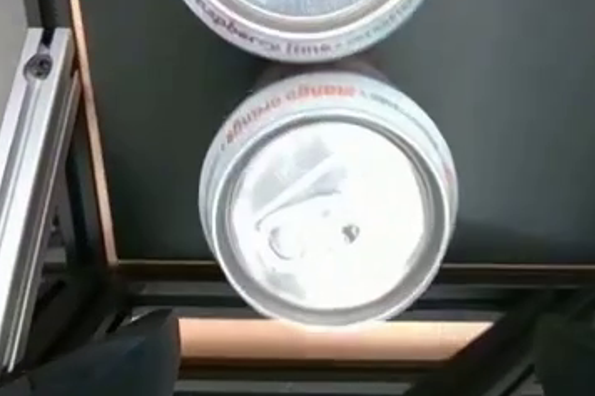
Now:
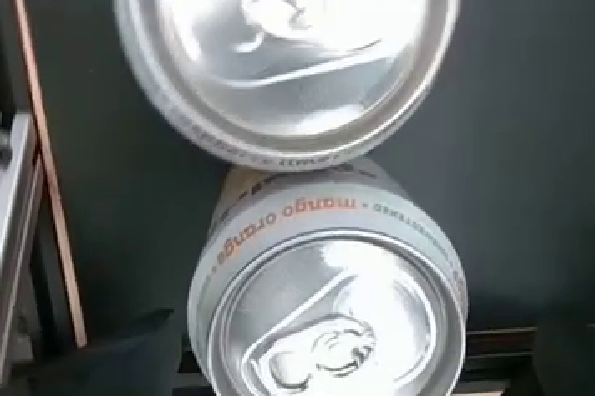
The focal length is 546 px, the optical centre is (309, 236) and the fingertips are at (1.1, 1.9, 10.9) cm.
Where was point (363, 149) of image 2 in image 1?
[364, 38]
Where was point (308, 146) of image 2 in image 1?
[312, 30]
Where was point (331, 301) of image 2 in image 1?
[325, 179]
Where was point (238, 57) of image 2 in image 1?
out of view
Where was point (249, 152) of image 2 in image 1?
[257, 36]
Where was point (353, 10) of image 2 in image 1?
out of view
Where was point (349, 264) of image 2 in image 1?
[343, 145]
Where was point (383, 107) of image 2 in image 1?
out of view
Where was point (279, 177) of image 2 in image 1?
[291, 73]
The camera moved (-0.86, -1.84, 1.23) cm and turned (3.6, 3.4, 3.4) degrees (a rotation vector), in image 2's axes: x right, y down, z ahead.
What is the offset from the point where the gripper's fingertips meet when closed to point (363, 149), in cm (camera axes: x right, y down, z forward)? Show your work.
Same point in image 1: (364, 38)
Lens distortion: small
Without the rotation = (364, 38) rotated by (-3.6, -3.4, -3.4) degrees = (320, 75)
Parallax in y = 75 - 149 = -74 px
Pixels from centre = 75 - 236 = -161 px
Depth = (focal length * move down - pixels from centre * move ahead) / parallax = (546 * (-1.84) - (-161) * 1.23) / (-74) = (-1004.64 - (-198.03)) / (-74) = -806.61 / (-74) = 10.9 cm
Right of the camera = (x - centre x) * depth / focal length = (363 - 309) * 10.9 / 546 = 1.1 cm
Down from the camera = (y - centre y) * depth / focal length = (149 - 236) * 10.9 / 546 = -1.7 cm
From the fingertips = (right, down, depth) - fingertips = (1.1, -1.7, 10.9) - (1.1, 1.9, 10.9) = (0.0, -3.6, 0.0) cm
If I closed now, would that point be between the fingertips? no
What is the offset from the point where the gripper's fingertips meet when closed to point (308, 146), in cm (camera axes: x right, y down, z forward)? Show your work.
Same point in image 1: (312, 30)
Lens distortion: small
Without the rotation = (312, 30) rotated by (-3.6, -3.4, -3.4) degrees = (269, 69)
Parallax in y = 69 - 146 = -77 px
Pixels from centre = 69 - 236 = -167 px
Depth = (focal length * move down - pixels from centre * move ahead) / parallax = (546 * (-1.84) - (-167) * 1.23) / (-77) = (-1004.64 - (-205.41)) / (-77) = -799.23 / (-77) = 10.4 cm
Right of the camera = (x - centre x) * depth / focal length = (308 - 309) * 10.4 / 546 = 0.0 cm
Down from the camera = (y - centre y) * depth / focal length = (146 - 236) * 10.4 / 546 = -1.7 cm
From the fingertips = (right, down, depth) - fingertips = (0.0, -1.7, 10.4) - (1.1, 1.9, 10.9) = (-1.1, -3.6, -0.5) cm
If I closed now, would that point be between the fingertips? no
